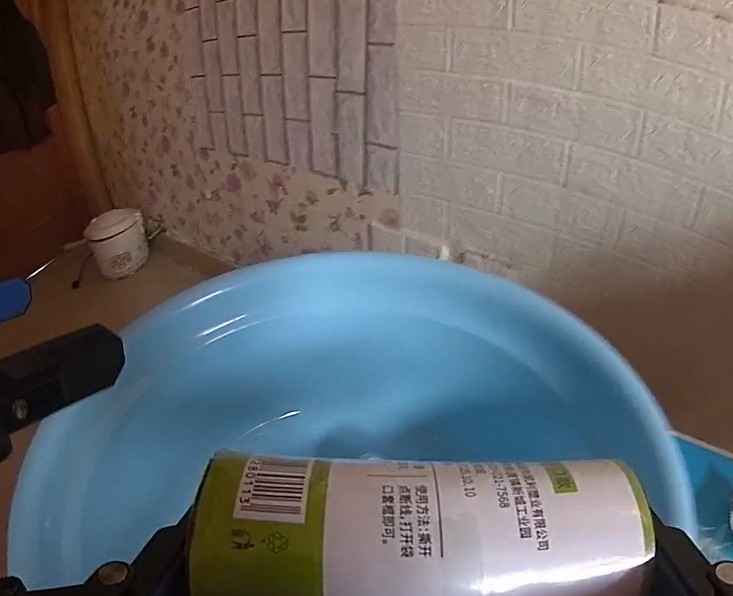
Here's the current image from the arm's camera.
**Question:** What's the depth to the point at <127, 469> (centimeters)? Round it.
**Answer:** 18 centimeters.

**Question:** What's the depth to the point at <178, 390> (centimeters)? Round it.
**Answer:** 22 centimeters.

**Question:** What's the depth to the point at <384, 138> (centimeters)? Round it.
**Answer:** 76 centimeters.

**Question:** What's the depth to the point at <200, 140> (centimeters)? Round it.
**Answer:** 114 centimeters.

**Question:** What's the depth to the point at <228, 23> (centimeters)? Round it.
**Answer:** 84 centimeters.

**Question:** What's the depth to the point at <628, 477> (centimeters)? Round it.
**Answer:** 9 centimeters.

